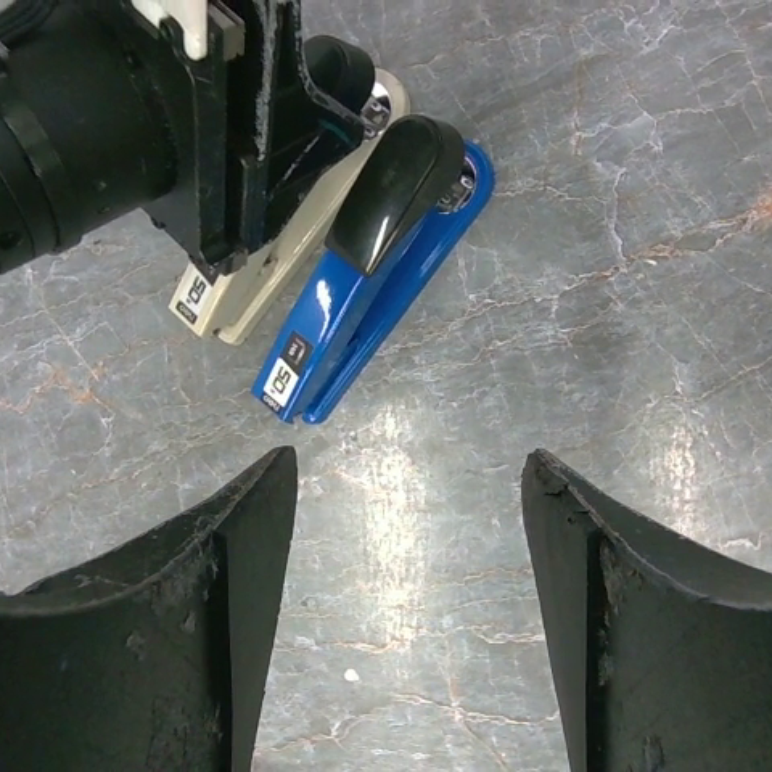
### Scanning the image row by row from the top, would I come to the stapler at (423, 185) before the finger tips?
yes

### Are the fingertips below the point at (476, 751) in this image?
no

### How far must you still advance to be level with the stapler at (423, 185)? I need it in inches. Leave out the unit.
5.1

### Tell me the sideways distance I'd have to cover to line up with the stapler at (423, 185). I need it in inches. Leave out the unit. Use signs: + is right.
0.3

